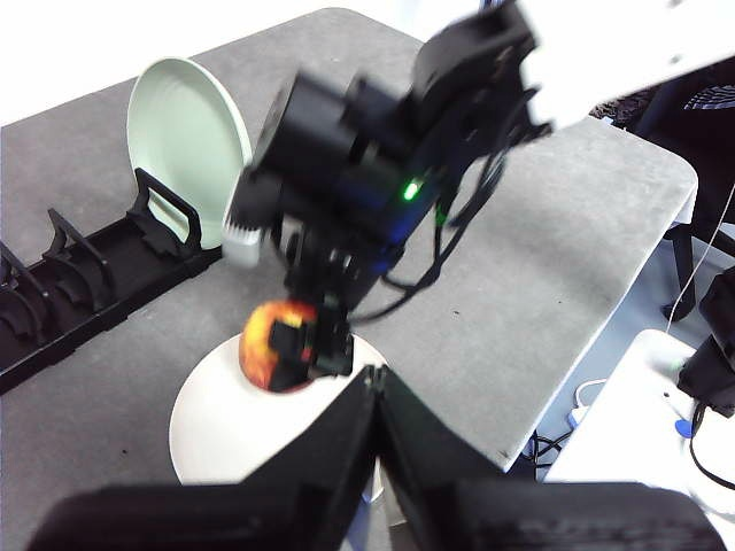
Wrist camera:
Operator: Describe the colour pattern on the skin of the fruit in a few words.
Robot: mottled red and yellow
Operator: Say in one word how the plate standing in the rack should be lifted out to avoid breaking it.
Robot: gently
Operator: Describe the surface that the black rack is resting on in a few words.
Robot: a grey tabletop
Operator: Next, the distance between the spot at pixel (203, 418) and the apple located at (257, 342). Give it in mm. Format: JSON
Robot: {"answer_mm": 136}
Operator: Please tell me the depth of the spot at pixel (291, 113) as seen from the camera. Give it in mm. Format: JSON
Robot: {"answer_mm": 267}
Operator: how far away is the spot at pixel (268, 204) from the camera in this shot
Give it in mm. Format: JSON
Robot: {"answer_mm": 311}
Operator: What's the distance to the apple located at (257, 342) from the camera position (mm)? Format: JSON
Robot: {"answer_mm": 365}
